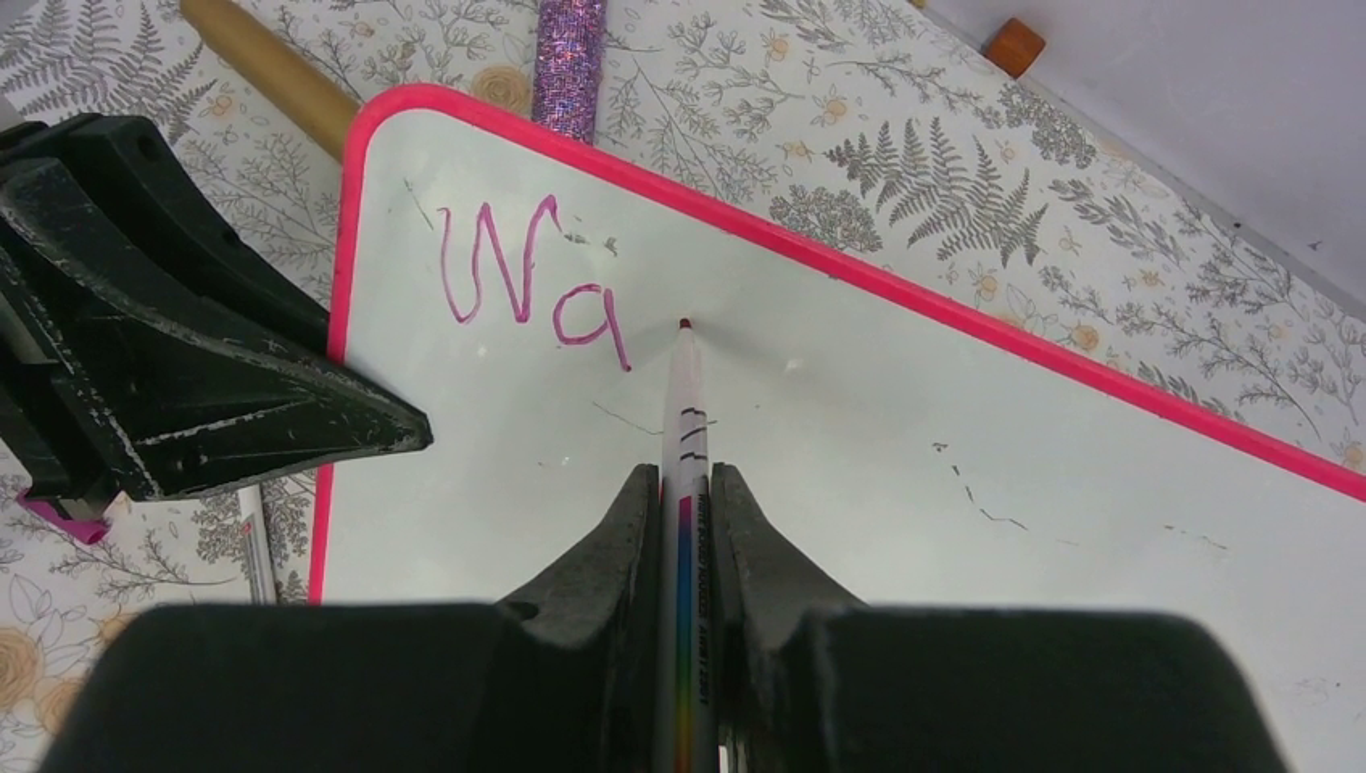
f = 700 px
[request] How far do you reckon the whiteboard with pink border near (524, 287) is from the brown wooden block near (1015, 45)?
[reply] 445 millimetres
